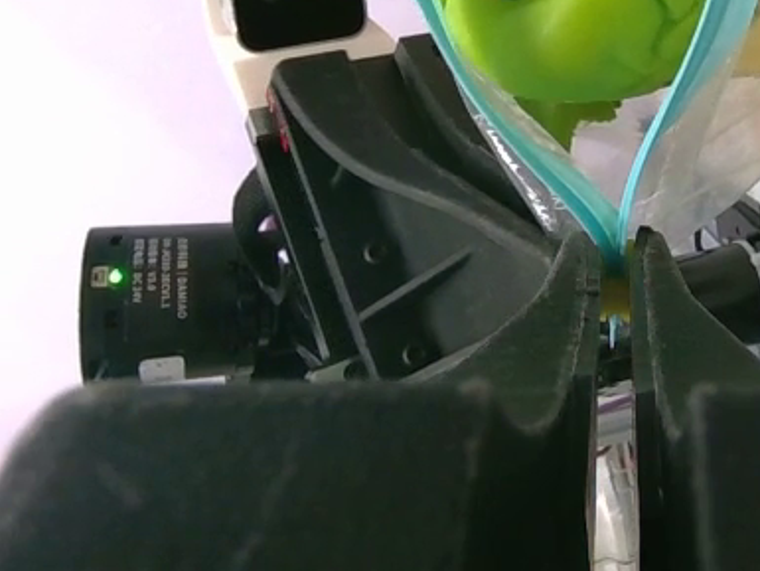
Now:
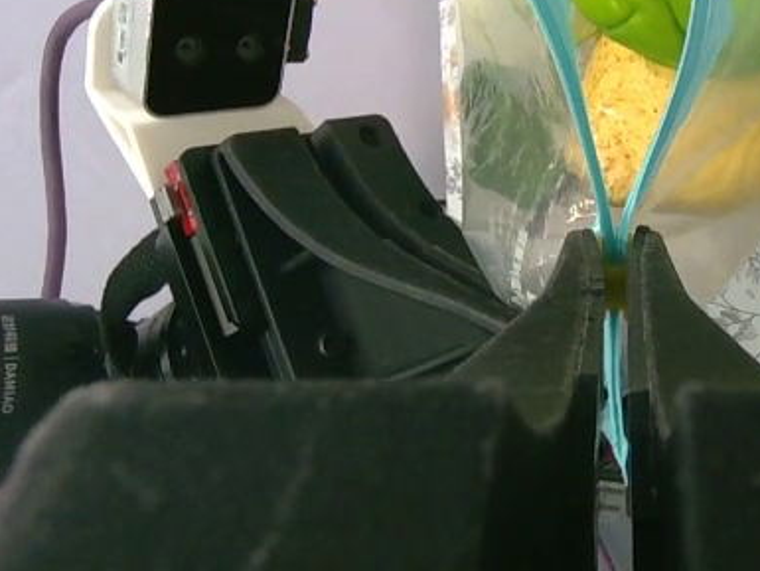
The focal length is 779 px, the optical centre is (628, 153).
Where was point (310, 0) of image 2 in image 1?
out of view
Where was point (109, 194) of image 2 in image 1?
hidden
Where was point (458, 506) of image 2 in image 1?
on the gripper
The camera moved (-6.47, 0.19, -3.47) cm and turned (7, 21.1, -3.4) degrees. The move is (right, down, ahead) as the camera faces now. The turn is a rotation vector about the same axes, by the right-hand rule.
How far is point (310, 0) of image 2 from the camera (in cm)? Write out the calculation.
Same point in image 1: out of view, so can't triangulate
Estimated depth ≈ 24.9 cm
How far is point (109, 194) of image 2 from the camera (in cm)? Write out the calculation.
Same point in image 1: hidden, so can't triangulate
Estimated depth ≈ 60.4 cm
